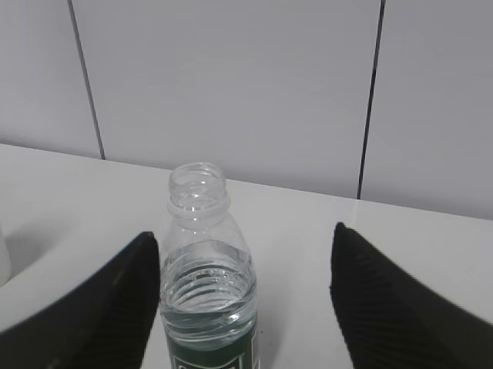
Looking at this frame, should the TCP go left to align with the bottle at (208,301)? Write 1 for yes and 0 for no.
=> 1
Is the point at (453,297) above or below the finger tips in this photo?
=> Below.
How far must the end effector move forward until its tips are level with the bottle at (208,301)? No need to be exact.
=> About 0.07 m.
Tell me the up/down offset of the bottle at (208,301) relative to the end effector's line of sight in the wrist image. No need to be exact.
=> Down: 0.08 m.
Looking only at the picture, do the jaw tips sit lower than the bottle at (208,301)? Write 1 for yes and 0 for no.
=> 0.
